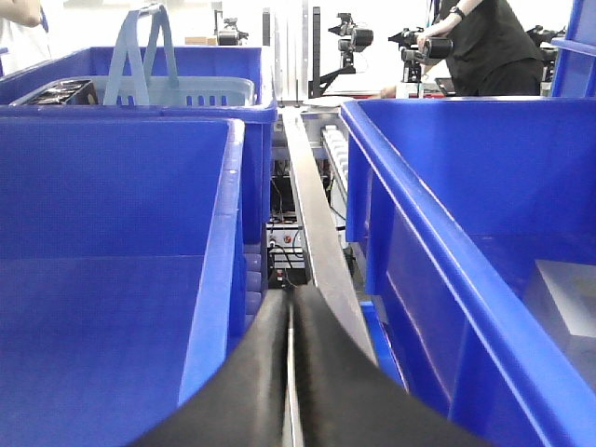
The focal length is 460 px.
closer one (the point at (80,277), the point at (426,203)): the point at (426,203)
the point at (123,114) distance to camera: 45.3 cm
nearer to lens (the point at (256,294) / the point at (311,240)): the point at (256,294)
